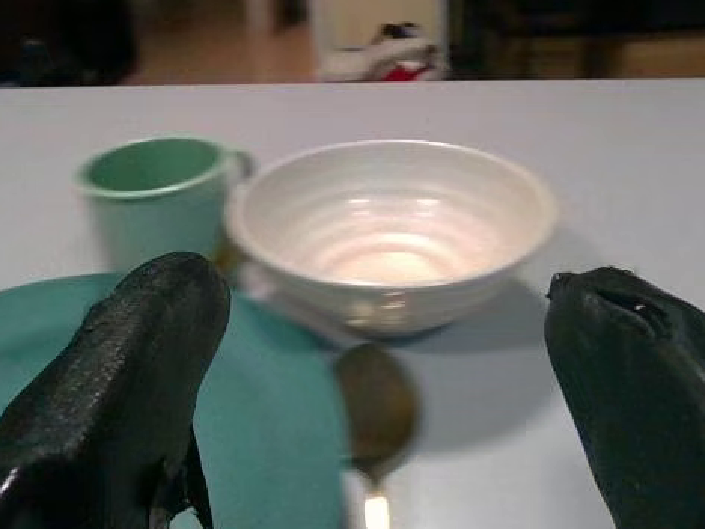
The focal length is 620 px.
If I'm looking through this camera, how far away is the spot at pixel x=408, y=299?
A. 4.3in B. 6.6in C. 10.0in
C. 10.0in
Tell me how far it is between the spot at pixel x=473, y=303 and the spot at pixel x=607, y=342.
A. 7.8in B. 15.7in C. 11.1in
A. 7.8in
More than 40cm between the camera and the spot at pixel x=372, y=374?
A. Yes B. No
B. No
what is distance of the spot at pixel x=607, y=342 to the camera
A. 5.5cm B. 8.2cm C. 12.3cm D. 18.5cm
B. 8.2cm
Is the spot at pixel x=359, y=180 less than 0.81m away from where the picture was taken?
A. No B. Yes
B. Yes
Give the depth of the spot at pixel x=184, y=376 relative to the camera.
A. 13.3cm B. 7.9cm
B. 7.9cm
